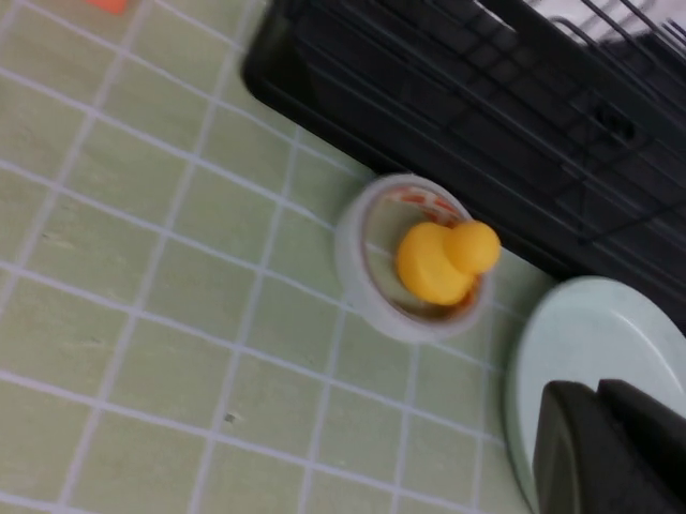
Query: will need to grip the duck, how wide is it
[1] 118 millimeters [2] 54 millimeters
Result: [2] 54 millimeters
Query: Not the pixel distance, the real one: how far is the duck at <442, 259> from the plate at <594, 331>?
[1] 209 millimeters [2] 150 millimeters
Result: [2] 150 millimeters
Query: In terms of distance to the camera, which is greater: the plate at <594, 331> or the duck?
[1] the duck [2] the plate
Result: [2] the plate
